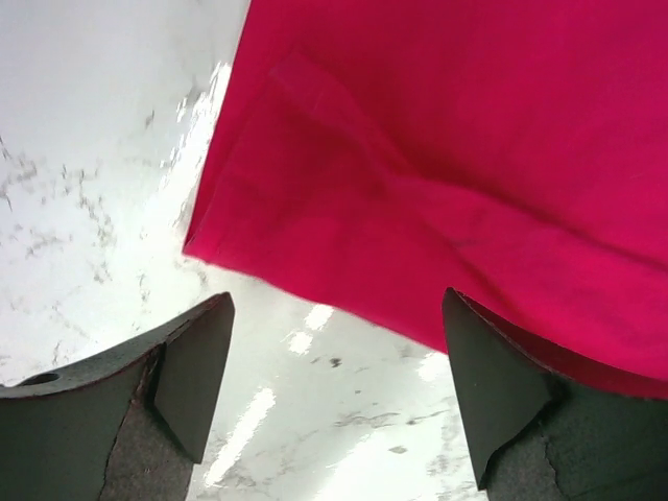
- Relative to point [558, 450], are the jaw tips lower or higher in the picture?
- In the picture, the jaw tips appear higher than point [558, 450].
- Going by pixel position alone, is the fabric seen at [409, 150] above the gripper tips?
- Yes.
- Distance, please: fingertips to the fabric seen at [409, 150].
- That's about 3.4in.
